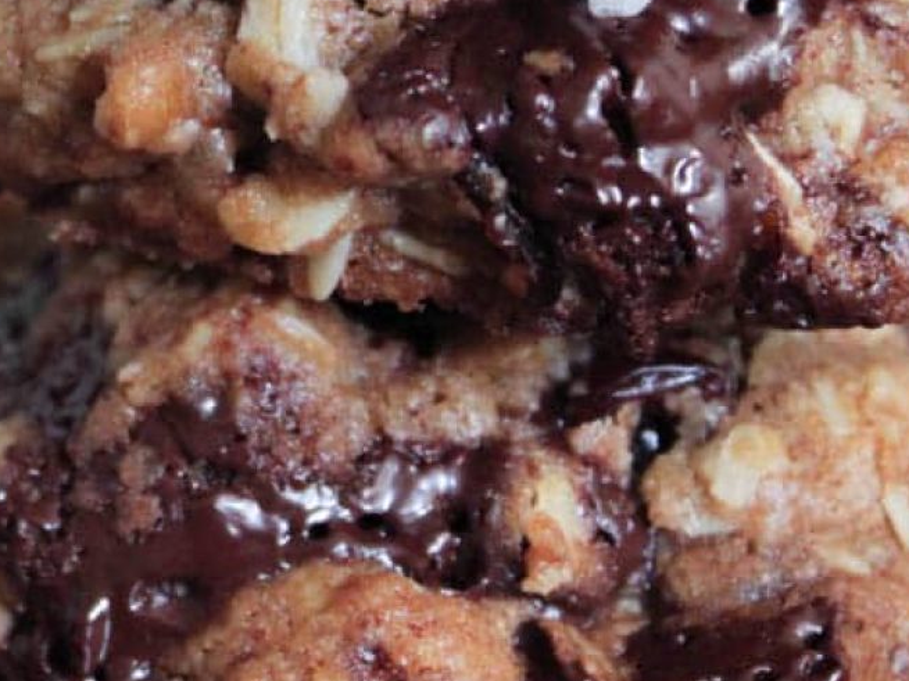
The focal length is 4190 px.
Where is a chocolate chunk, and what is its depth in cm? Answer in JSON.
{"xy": [197, 556], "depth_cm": 24.0}
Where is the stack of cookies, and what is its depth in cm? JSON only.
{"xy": [446, 15], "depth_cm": 23.0}
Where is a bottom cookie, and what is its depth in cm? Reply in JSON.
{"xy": [419, 545], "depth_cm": 24.0}
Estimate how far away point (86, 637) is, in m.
0.240
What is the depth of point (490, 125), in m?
0.226
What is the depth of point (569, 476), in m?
0.241
